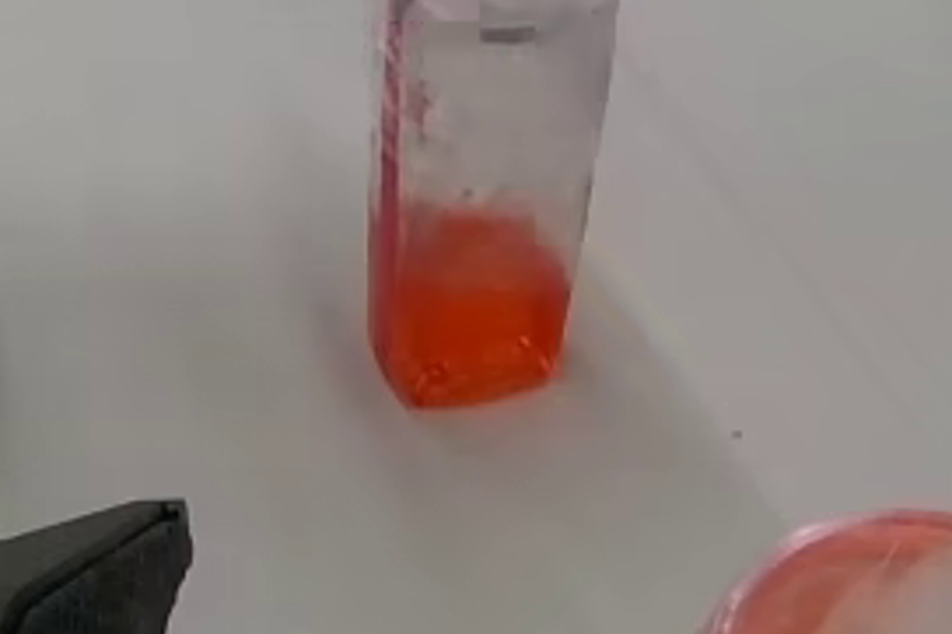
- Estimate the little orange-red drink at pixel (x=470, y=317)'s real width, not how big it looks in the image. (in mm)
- 55 mm
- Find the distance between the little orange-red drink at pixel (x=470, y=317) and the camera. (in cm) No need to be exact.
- 39 cm
